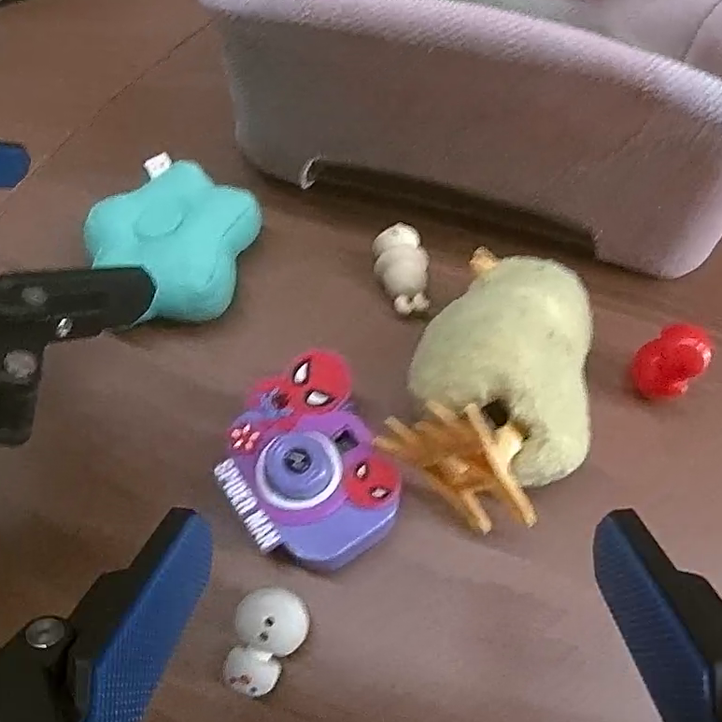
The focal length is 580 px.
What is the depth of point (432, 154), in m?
0.21
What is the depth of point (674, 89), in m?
0.14
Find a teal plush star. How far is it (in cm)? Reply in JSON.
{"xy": [183, 225], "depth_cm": 20.5}
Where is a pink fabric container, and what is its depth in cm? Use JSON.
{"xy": [572, 69], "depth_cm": 15.0}
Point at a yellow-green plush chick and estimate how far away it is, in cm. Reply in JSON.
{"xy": [515, 339], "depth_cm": 15.1}
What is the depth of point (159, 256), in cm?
19.6
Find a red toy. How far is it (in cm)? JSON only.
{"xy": [676, 356], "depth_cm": 18.0}
